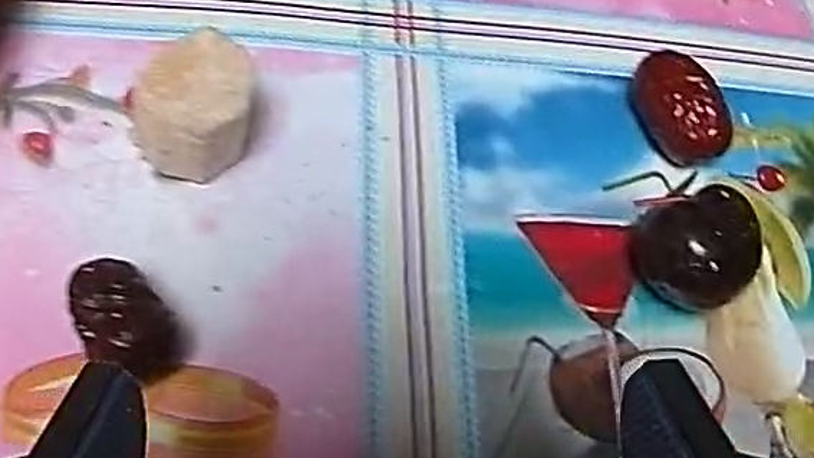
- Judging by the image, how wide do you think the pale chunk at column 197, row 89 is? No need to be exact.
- 1in
